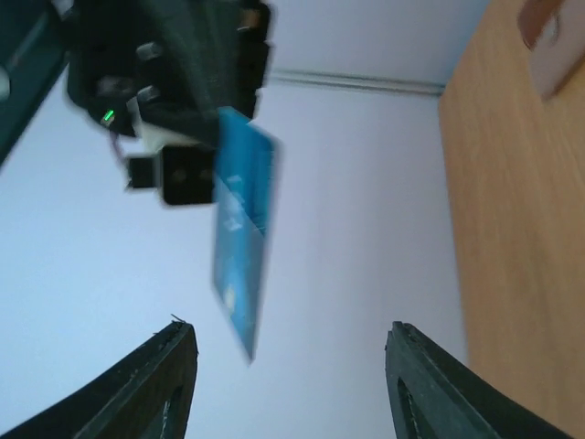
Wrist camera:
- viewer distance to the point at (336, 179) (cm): 75.8
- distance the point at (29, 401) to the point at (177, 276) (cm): 28.3
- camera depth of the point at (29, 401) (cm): 54.7
